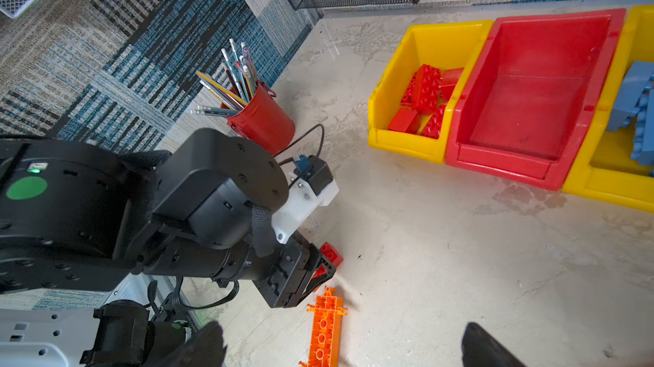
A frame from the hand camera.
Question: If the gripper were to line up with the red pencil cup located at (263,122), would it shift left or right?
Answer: Left!

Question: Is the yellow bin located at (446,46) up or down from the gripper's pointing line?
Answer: It's up in the gripper's frame.

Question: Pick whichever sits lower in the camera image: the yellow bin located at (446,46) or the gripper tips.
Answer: In the camera image, the gripper tips appear lower than the yellow bin located at (446,46).

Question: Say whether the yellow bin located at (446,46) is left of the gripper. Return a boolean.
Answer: false

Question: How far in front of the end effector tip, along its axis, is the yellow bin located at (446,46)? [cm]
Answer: Roughly 36.7 centimetres.

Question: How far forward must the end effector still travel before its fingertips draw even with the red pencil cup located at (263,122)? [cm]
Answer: Roughly 41.9 centimetres ahead of the tips.

